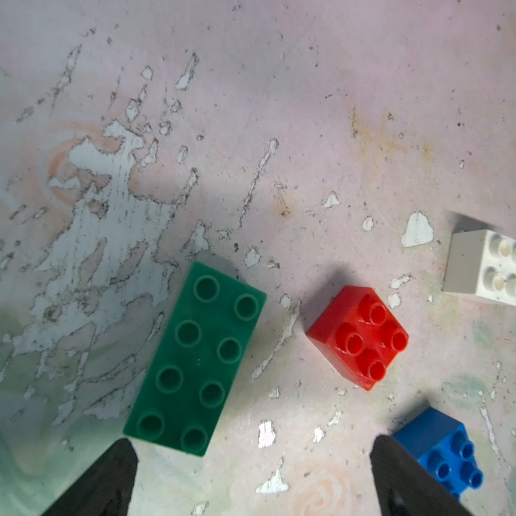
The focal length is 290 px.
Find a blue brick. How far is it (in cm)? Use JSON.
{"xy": [432, 437], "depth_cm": 14.5}
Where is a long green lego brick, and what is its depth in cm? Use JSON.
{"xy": [185, 389], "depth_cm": 10.6}
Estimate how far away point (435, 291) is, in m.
0.16
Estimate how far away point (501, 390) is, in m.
0.18
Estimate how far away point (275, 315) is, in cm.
13.5
